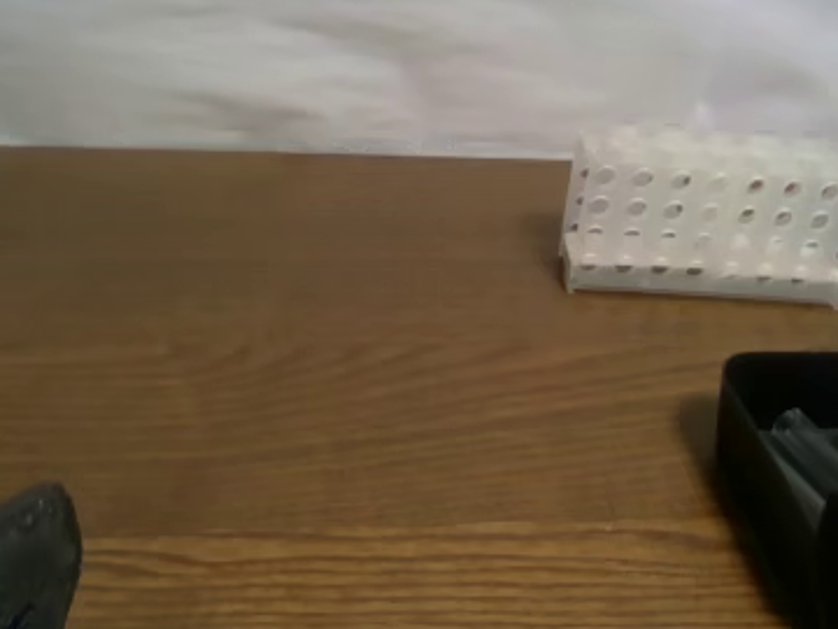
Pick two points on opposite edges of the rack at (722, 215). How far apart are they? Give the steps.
Physical size ≈ 10.0 cm
Edges: (722, 296), (733, 135)
Size in the image = √((733 − 722)² + (296 − 135)²) = 161 px
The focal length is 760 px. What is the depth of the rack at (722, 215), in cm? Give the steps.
Depth = focal length × physical size ÷ size in the image = 760 × 10.0 ÷ 161 = 47.2 cm
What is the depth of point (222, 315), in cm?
42.9
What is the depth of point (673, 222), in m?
0.46
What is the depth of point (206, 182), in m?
0.57
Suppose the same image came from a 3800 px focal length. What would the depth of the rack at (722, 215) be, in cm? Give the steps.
Depth = focal length × physical size ÷ size in the image = 3800 × 10.0 ÷ 161 = 236.0 cm
